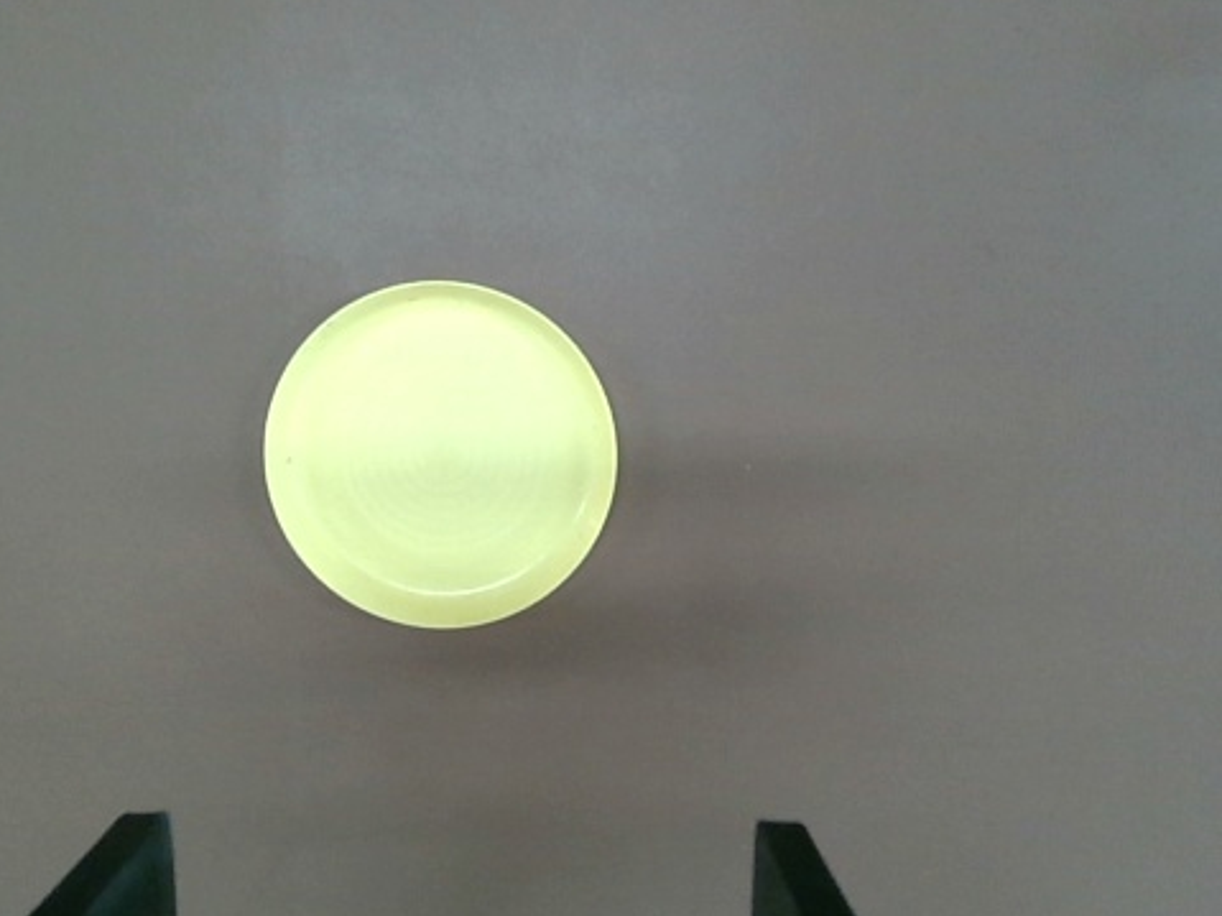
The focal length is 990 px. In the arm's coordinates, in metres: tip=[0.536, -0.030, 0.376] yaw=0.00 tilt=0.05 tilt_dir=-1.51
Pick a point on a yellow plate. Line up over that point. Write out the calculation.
Yellow plate: at (442, 452)
Where the gripper would land: (507, 477)
Error right in the picture ~ -0.035 m
Error up in the picture ~ 0.014 m
Picture right, in the arm's axes = (cos(yaw), sin(yaw)) = (cos(0.00), sin(0.00)) = (1.000, 0.000)
Picture up, in the arm's axes = (-sin(yaw), cos(yaw)) = (0.000, 1.000)
Move = error right * picture right + error up * picture up = -0.035 * (1.000, 0.000) + 0.014 * (0.000, 1.000) = (-0.035, 0.014) m
Target = tip + move = (0.536, -0.030) + (-0.035, 0.014) = (0.501, -0.016) m
Length of the move = sqrt((-0.035)**2 + 0.014**2) = 0.038 m
Lined up already (within 0.02 m)? 0.038 >= 0.02, so no
